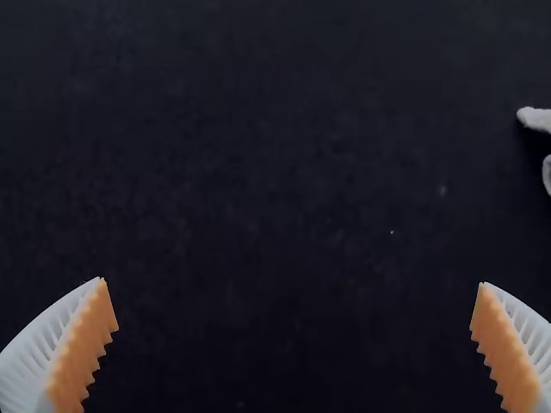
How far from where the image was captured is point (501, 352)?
10.4 centimetres

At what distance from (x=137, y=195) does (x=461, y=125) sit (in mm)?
166

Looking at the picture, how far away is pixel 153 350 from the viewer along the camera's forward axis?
0.533 ft

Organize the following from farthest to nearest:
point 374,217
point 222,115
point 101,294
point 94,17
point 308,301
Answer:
point 94,17 > point 222,115 > point 374,217 > point 308,301 > point 101,294

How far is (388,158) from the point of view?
0.22 meters

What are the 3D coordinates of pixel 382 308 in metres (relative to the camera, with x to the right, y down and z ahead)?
(0.033, 0.036, 0.180)

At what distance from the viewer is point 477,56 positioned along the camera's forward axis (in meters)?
0.27

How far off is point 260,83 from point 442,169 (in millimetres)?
102

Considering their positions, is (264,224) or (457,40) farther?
(457,40)

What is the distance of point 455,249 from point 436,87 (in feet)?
0.34

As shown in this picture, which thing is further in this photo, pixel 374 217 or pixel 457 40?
pixel 457 40

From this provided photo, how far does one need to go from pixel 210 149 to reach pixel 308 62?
7.9 centimetres

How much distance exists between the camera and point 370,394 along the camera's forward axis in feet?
0.53

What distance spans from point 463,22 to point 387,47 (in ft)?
0.26

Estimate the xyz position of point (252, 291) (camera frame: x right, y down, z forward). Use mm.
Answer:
(-17, 29, 179)

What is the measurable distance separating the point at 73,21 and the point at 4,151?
0.371 feet

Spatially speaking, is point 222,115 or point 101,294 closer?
point 101,294

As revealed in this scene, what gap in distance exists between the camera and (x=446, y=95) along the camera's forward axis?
24.7 centimetres

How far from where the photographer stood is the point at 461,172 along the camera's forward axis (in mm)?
219

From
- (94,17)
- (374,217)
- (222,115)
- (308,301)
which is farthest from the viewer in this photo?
(94,17)

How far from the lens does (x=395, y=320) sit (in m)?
0.18

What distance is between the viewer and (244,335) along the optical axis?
0.17m

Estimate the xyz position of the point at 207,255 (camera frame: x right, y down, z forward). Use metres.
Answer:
(-0.035, 0.016, 0.185)
